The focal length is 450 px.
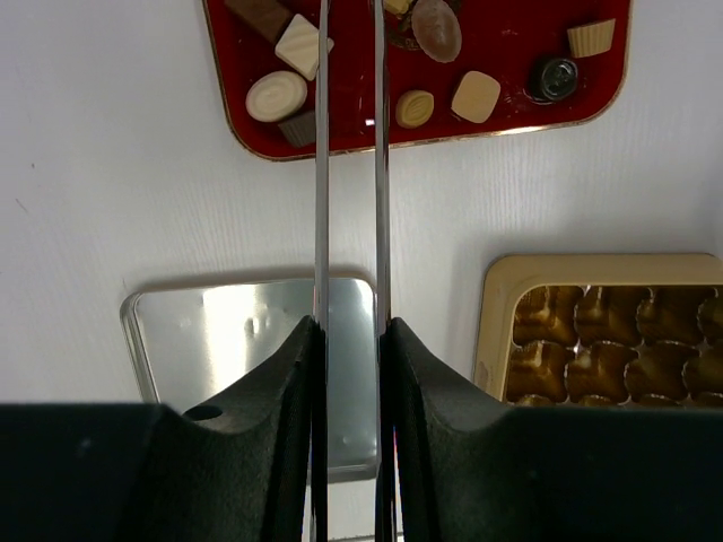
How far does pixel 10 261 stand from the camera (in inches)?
12.03

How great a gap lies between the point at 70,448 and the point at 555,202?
1.052ft

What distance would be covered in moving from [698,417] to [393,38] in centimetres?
27.7

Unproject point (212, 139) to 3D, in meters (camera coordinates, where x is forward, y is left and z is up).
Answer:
(0.283, 0.096, 0.086)

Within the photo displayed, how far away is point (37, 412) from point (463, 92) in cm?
27.6

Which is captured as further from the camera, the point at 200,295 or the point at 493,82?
the point at 200,295

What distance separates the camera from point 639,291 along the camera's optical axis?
0.284 meters

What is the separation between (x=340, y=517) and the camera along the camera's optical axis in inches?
15.80

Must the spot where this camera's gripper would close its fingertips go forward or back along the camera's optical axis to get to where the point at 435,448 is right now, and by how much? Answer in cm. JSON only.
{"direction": "back", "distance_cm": 9.1}

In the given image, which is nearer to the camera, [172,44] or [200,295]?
[172,44]

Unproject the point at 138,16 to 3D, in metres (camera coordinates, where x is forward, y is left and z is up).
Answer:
(0.258, 0.132, 0.151)

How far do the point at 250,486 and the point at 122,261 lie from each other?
0.982ft

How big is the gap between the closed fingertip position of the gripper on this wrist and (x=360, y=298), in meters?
0.175

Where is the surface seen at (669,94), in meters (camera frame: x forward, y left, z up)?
(0.284, -0.198, 0.116)

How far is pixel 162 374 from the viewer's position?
34.2cm

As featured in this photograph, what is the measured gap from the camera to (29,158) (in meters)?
0.283

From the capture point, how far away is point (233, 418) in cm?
6.8

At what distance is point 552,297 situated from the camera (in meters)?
0.312

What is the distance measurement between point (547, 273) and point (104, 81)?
299 mm

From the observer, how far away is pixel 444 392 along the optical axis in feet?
0.280

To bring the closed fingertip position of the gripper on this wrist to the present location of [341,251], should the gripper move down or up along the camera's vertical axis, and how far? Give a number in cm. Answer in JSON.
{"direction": "up", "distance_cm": 3.4}

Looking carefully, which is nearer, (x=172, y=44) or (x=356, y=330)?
(x=172, y=44)

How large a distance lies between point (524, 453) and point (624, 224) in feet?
1.082

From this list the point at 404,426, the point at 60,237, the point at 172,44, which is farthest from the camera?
the point at 60,237

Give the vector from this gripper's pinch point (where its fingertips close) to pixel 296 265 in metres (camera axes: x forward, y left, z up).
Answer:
(0.166, 0.044, 0.024)

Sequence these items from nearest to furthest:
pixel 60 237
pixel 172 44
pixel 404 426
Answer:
pixel 404 426, pixel 172 44, pixel 60 237

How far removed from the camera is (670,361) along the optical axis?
12.42 inches
